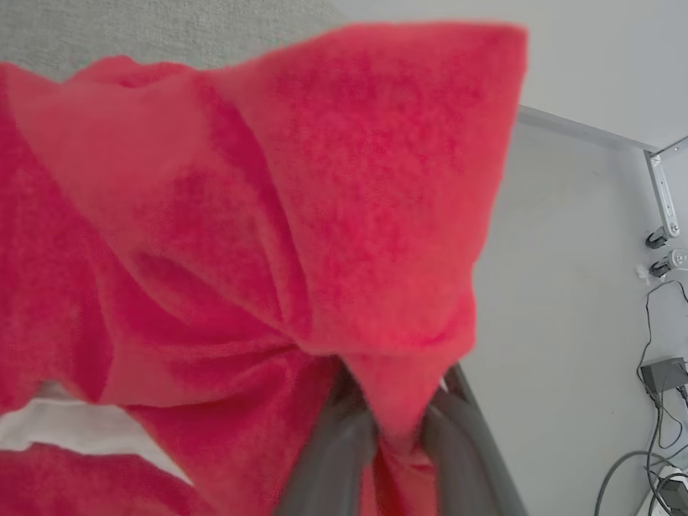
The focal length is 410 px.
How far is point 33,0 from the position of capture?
23.6 centimetres

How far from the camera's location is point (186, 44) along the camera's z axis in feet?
0.879

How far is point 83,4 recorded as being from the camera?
0.813 ft

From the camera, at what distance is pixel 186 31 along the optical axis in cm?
27.2

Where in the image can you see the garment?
(148, 242)

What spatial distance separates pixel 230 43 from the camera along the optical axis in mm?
285
